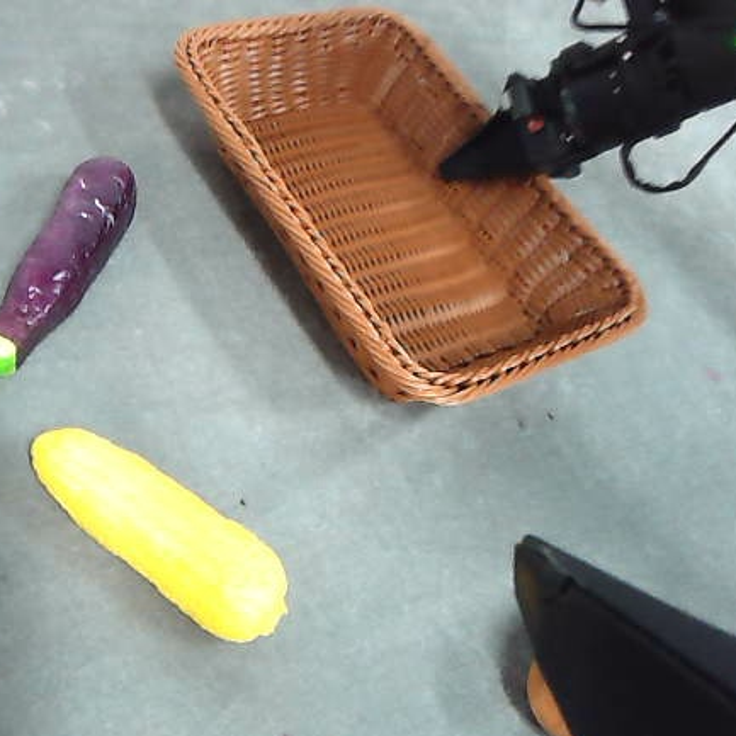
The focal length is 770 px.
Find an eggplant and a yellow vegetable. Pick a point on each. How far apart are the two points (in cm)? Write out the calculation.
Eggplant: at (56, 266), depth ≈ 39.3 cm
Yellow vegetable: at (160, 529), depth ≈ 32.8 cm
Offset across the image ≈ 13.8 cm
Depth offset = 39.3 - 32.8 = 6.5 cm
Straight-line distance = √(offset across the image² + depth offset²) = √(13.8² + 6.5²) = 15.3 cm
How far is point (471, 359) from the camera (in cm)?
48.0
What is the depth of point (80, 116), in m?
0.509
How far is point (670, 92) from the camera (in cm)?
40.3
